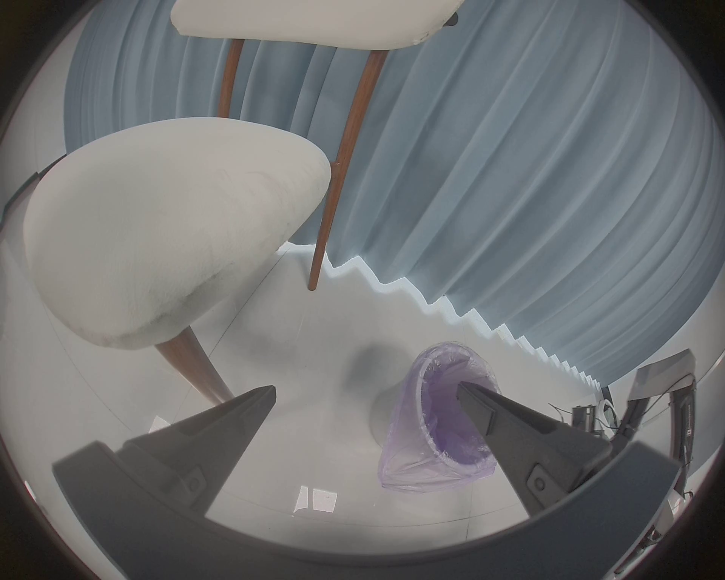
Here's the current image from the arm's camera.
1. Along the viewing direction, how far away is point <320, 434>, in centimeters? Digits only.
37.4
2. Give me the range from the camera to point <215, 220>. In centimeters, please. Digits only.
8.0
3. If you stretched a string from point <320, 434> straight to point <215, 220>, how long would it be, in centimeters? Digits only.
46.2
